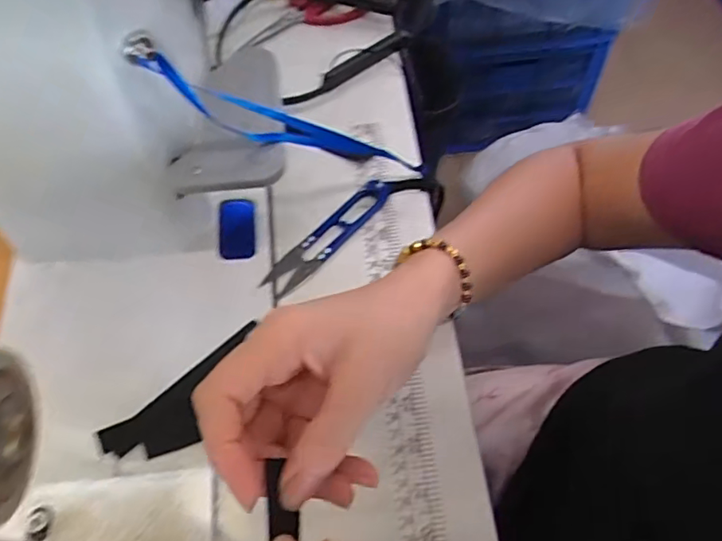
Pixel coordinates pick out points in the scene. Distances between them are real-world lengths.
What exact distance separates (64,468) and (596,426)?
389 millimetres

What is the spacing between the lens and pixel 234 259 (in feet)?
1.427

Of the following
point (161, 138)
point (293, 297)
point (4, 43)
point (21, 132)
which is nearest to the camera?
point (4, 43)

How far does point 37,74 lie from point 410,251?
197 millimetres

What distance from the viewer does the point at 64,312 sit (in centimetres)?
40.3

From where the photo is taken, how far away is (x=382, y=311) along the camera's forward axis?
26.2cm

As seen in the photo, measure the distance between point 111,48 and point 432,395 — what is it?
0.260 metres

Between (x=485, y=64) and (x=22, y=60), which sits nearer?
(x=22, y=60)

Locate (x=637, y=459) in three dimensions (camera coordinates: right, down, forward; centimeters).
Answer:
(21.0, 14.4, 44.5)

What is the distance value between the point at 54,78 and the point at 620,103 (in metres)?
1.316

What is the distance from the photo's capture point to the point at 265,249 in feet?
1.443

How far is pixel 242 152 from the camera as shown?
356mm

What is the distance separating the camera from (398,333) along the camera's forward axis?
254 mm

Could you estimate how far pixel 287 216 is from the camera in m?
0.454

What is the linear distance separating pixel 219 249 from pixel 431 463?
8.36 inches

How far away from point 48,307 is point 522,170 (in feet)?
1.114

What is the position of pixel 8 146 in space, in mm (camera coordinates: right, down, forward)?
(-182, -64, 302)

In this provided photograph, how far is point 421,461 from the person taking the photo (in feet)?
1.164

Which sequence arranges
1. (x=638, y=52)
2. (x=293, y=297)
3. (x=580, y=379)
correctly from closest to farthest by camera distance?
1. (x=293, y=297)
2. (x=580, y=379)
3. (x=638, y=52)

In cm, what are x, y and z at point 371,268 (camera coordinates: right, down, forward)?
(0.7, -0.1, 42.7)

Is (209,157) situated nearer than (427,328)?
No

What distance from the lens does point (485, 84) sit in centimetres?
150.7

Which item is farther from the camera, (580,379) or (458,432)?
(580,379)
